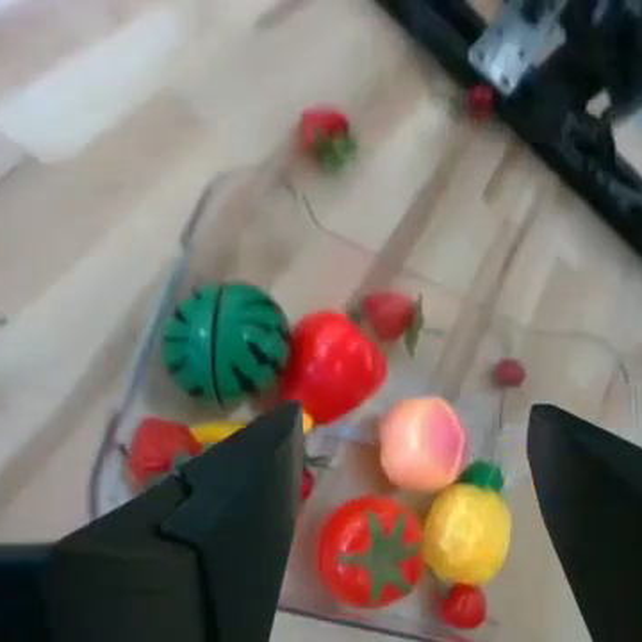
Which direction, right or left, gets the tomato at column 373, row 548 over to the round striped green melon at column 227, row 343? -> left
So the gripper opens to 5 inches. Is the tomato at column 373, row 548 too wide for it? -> no
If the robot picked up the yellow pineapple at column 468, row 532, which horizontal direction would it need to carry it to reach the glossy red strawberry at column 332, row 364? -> left
